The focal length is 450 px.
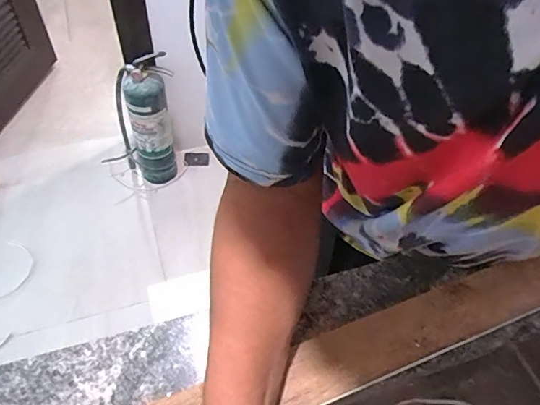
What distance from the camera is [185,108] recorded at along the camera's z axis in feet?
4.84

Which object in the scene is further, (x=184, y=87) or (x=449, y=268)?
(x=184, y=87)

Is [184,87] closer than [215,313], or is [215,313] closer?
[215,313]

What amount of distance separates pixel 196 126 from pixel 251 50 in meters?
1.35

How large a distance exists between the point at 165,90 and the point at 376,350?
1.14 m

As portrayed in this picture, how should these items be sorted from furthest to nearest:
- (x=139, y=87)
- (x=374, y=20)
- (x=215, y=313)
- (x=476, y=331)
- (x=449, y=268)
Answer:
(x=139, y=87) → (x=449, y=268) → (x=476, y=331) → (x=215, y=313) → (x=374, y=20)

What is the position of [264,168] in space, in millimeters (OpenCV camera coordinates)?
(-5, -25, 338)

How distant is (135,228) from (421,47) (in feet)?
4.59

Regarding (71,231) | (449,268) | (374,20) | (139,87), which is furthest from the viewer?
(71,231)

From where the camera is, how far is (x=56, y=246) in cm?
139.8

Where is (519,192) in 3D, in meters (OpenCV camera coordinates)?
(0.151, -0.006, 0.282)

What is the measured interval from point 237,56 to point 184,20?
115.0 cm

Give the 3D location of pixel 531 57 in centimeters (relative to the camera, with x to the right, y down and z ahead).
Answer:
(10.8, -6.0, 19.2)

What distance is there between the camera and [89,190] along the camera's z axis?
5.071 ft

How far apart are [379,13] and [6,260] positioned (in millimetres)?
1447

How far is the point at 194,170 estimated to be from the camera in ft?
5.29

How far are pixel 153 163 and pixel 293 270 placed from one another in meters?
1.32

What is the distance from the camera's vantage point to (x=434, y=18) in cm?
21.1

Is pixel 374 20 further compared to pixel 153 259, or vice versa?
pixel 153 259

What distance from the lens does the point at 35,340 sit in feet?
4.08

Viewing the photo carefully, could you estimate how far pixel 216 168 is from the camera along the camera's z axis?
1.62m

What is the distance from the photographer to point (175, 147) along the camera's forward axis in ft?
5.08

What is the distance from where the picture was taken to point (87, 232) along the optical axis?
56.98 inches
